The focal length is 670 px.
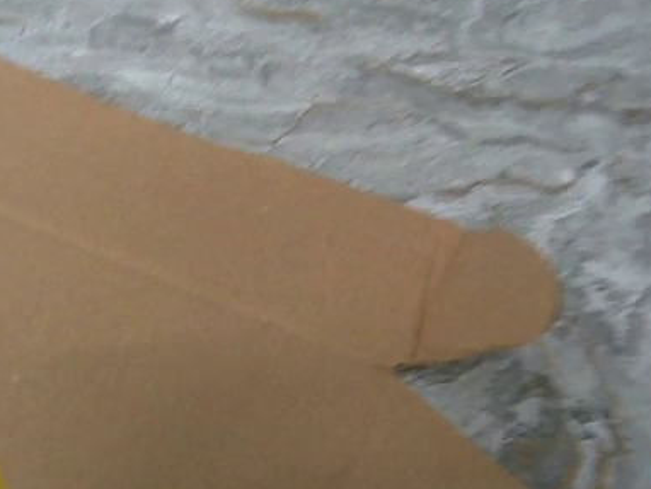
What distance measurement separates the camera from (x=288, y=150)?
0.711ft

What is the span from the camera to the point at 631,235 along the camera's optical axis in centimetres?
20.5

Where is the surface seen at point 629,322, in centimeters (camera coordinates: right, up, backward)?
(8.5, -2.2, -18.6)

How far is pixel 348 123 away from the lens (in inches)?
8.88

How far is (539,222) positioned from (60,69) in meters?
0.171

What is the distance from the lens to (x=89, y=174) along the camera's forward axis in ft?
0.674

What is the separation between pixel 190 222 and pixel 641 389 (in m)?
0.133

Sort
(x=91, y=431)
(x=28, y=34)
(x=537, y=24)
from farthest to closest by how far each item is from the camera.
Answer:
(x=537, y=24) > (x=28, y=34) > (x=91, y=431)

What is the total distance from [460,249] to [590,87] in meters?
0.096

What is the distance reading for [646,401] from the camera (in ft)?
0.566

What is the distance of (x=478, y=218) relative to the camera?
0.205 m

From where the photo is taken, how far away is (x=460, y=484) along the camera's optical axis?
157 mm

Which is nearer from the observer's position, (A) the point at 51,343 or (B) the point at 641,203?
(A) the point at 51,343

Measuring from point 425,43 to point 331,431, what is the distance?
0.518ft

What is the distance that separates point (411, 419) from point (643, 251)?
0.306 feet

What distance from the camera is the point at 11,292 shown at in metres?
0.179

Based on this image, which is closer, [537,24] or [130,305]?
[130,305]

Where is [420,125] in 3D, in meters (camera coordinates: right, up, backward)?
(0.032, 0.041, -0.228)

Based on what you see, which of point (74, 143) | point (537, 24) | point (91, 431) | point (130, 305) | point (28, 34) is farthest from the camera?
point (537, 24)

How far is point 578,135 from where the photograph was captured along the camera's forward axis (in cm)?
23.0

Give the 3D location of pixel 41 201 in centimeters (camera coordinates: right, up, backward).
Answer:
(-8.5, 1.3, -19.8)

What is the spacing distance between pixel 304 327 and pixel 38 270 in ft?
0.248

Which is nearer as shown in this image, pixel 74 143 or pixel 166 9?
pixel 74 143
